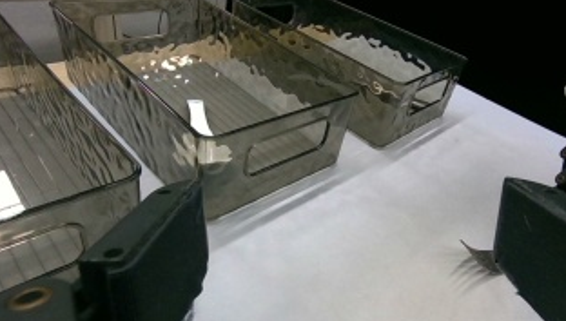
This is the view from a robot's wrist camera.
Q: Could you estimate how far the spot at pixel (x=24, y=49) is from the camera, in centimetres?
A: It's about 31.7 centimetres away.
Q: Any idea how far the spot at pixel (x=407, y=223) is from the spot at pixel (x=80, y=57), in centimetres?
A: About 32.3 centimetres apart.
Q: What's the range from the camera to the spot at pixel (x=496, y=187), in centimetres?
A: Maybe 38.4 centimetres.
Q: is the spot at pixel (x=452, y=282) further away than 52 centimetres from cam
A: No.
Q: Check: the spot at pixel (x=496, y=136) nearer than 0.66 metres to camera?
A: Yes.
